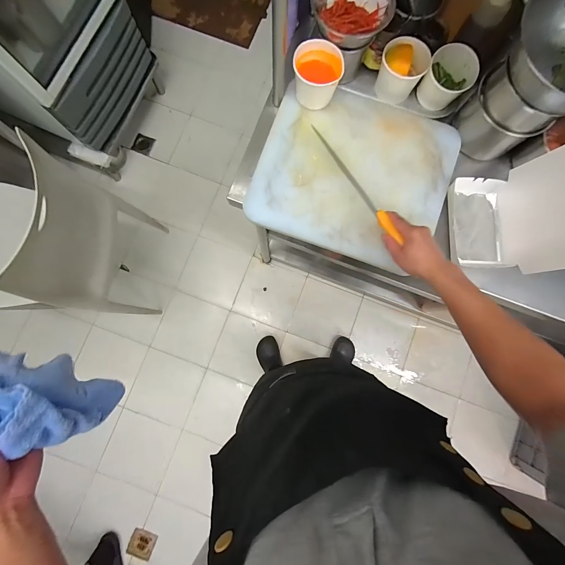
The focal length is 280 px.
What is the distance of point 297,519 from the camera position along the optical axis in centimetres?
21.6

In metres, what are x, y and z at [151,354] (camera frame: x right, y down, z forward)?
(-0.628, 0.343, 1.356)

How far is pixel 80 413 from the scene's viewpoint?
358 mm

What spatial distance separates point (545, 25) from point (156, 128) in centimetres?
152.2

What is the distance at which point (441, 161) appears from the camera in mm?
594

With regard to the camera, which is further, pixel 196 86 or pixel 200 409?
pixel 196 86

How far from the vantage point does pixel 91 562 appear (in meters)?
1.18

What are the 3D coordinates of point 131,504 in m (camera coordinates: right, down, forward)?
(-0.683, 1.007, 1.284)

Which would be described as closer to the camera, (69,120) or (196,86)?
(69,120)

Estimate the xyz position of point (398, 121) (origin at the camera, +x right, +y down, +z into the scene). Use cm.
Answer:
(24.7, -34.2, 60.3)

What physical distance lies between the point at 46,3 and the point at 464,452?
236.1 cm

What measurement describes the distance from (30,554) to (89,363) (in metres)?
1.17

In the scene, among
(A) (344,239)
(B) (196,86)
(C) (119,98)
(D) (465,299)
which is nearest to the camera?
(D) (465,299)

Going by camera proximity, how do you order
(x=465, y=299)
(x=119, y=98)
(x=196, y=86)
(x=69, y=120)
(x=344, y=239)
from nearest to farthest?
(x=465, y=299) → (x=344, y=239) → (x=69, y=120) → (x=119, y=98) → (x=196, y=86)

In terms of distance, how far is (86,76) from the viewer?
1.07 m

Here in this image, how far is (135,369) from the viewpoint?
1337 millimetres

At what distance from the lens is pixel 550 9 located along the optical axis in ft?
1.45

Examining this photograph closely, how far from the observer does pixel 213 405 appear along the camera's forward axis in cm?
133.0

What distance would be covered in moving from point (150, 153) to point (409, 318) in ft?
5.10

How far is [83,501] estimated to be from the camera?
1242 mm

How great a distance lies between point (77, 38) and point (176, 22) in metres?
0.78

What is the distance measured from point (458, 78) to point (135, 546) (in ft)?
6.54

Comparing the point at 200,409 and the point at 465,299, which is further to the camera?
the point at 200,409
